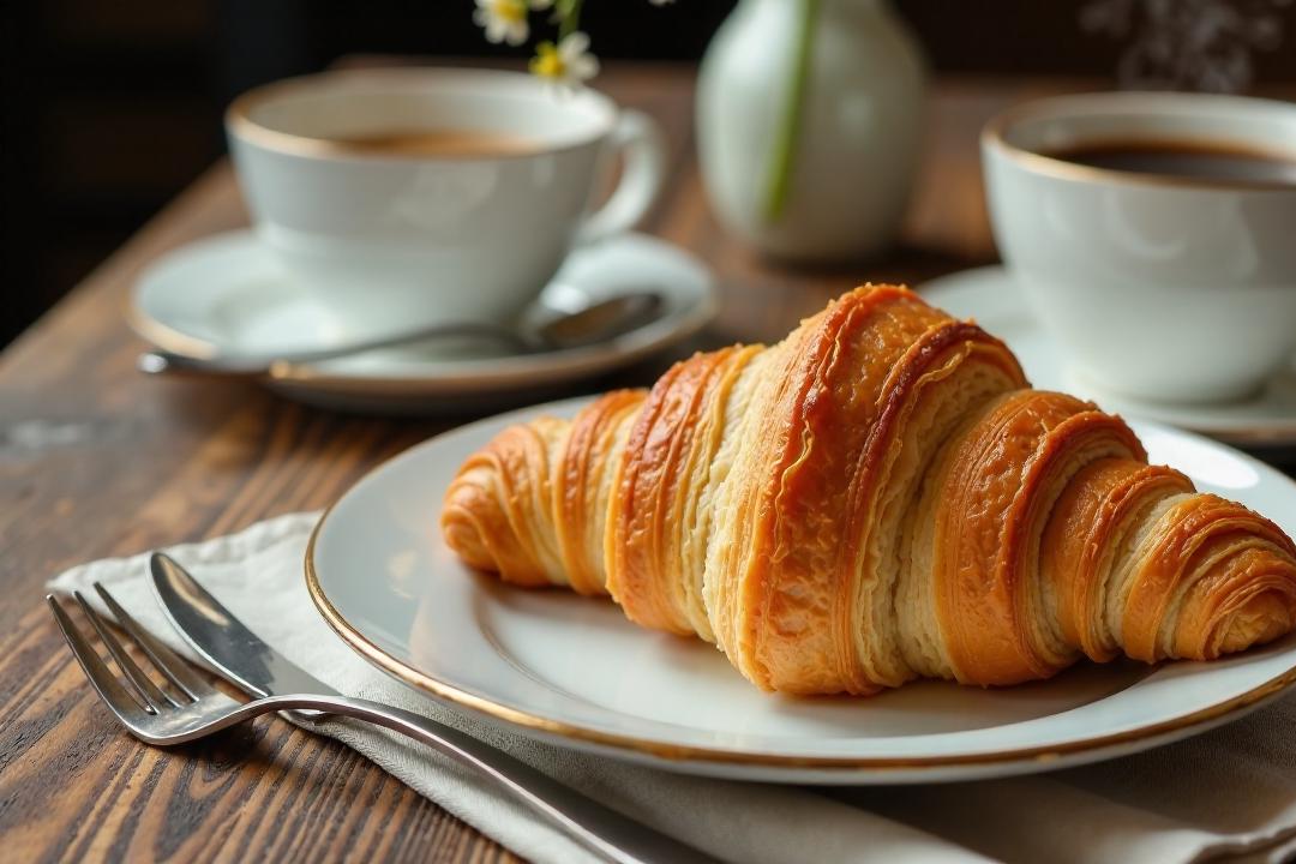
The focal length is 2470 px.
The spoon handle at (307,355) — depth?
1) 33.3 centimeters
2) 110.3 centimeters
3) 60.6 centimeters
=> 3
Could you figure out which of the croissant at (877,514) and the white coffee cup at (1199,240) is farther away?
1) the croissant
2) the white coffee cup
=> 2
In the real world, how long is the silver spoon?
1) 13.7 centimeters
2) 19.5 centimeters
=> 1
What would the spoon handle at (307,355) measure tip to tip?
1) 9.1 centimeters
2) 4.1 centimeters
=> 1
